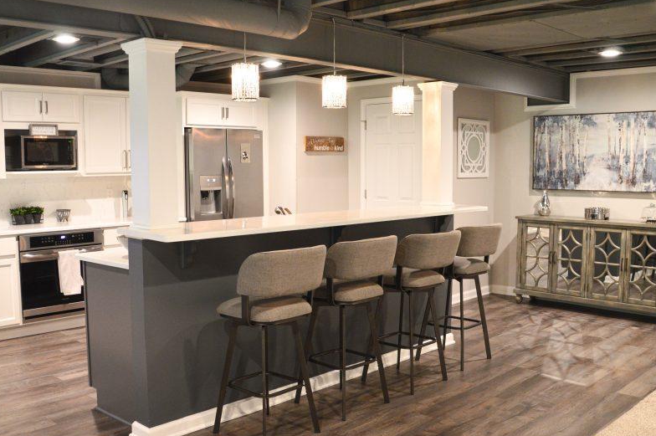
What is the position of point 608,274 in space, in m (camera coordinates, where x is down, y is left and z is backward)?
(0.56, -2.76, -6.69)

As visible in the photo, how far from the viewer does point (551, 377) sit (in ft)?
15.6

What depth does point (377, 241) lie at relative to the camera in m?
3.94

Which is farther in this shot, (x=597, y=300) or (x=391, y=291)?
(x=597, y=300)

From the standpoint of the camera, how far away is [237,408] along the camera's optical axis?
3.93 meters

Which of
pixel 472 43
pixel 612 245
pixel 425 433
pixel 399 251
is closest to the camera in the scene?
pixel 425 433

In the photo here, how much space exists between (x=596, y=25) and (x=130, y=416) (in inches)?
161

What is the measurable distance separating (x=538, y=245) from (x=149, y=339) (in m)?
4.84

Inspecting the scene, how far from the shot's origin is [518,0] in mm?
4167

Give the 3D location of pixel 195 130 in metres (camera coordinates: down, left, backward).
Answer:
(-0.87, 1.33, -6.59)

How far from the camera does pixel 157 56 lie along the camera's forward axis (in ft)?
11.6

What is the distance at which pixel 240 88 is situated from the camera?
3735mm

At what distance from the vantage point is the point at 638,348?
18.3 feet

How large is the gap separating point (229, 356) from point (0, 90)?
3.59 metres

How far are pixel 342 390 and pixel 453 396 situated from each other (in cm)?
89

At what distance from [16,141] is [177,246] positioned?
9.82 ft

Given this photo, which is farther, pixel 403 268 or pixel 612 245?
pixel 612 245

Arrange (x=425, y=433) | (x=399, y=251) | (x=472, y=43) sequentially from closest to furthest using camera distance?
(x=425, y=433) → (x=399, y=251) → (x=472, y=43)

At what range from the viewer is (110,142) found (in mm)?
6306

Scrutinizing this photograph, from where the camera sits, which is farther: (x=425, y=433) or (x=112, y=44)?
(x=112, y=44)

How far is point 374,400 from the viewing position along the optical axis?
4.22 meters

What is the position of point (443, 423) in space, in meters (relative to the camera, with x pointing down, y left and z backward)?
(1.19, -0.67, -3.88)

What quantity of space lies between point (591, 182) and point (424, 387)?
12.2ft
